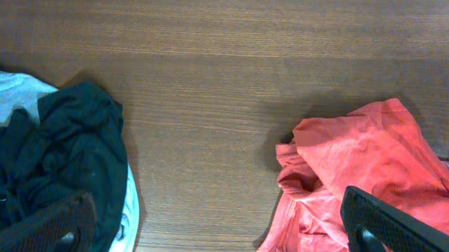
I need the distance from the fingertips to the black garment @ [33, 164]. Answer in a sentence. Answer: The gap between the jaw tips and the black garment @ [33, 164] is about 32.8 centimetres.
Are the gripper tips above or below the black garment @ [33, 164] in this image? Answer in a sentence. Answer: In the image, the gripper tips are below the black garment @ [33, 164].
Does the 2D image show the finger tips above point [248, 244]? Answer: Yes.
